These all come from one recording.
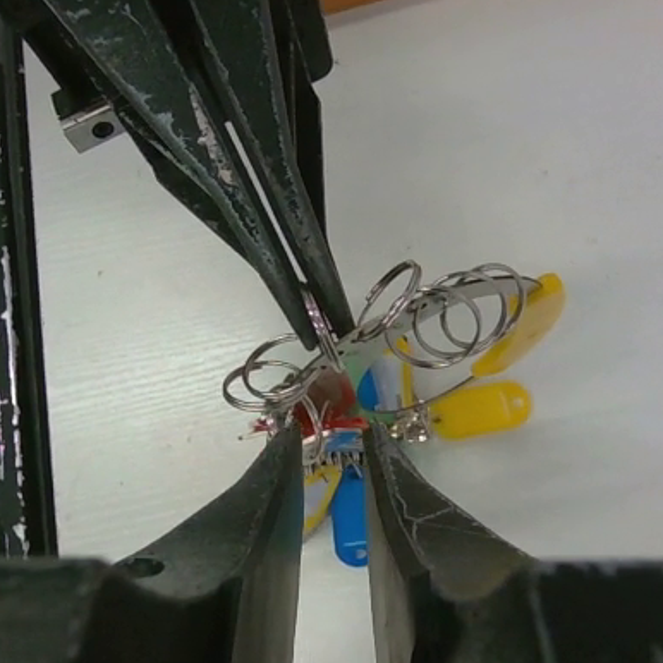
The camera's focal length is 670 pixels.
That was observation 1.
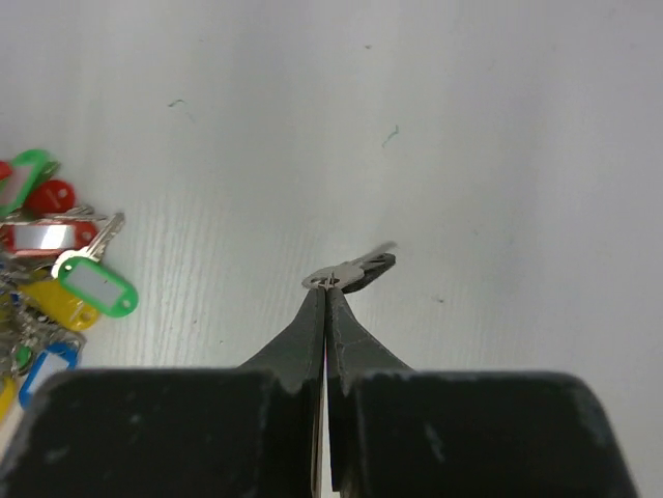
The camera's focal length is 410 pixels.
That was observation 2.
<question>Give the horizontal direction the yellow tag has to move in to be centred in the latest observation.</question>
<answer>Right</answer>
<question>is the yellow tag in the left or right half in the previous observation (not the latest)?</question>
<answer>Right</answer>
